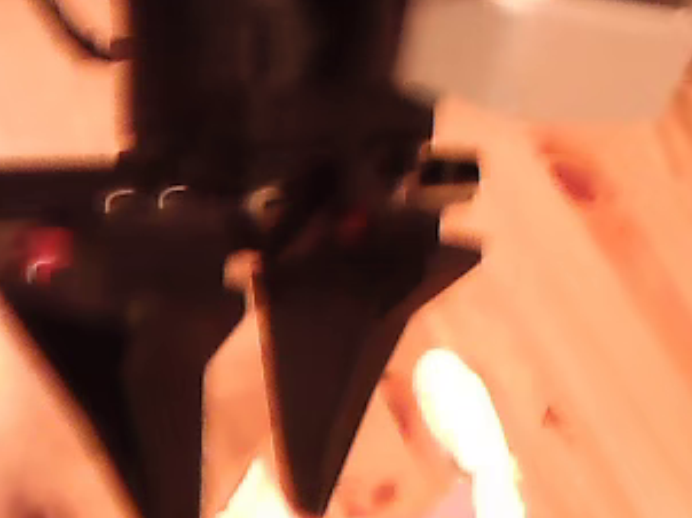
From the lens, pixel (x=299, y=30) is about 222 millimeters away.
Comparing how far pixel (x=147, y=150) and pixel (x=670, y=150) are from the camera, the nearer is pixel (x=147, y=150).
Checking pixel (x=525, y=170) against pixel (x=292, y=186), the farther from the camera turns out to be pixel (x=525, y=170).
